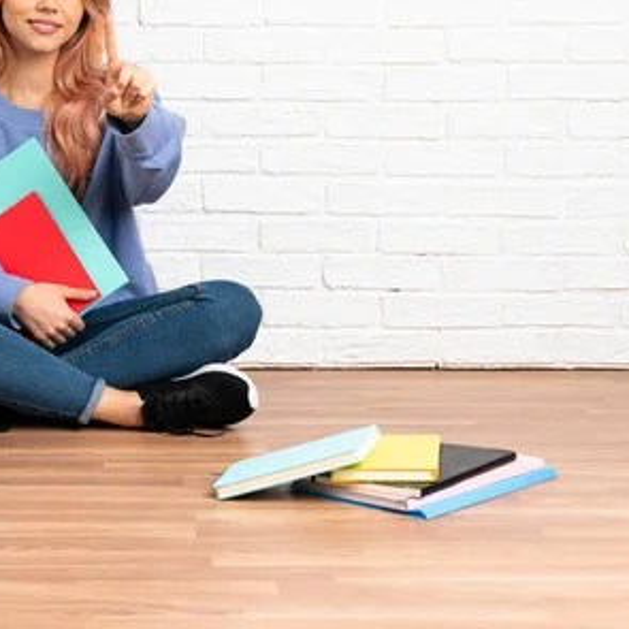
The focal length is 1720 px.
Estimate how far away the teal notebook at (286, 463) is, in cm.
254.8
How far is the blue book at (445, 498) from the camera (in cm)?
255.5
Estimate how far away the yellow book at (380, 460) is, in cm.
254.3
